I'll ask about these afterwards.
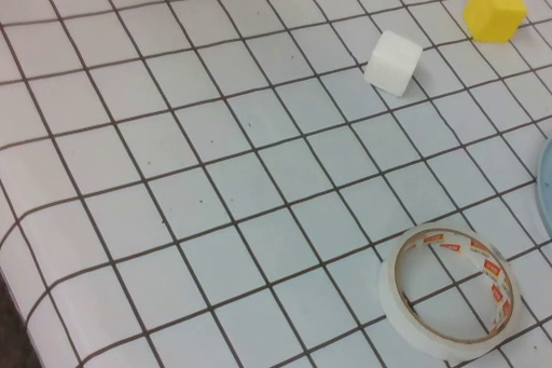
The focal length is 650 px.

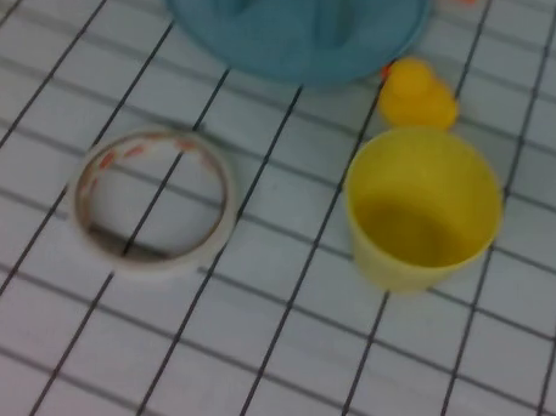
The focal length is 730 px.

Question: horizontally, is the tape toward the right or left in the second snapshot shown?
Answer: Left

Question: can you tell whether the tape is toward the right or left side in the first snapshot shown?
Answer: Right

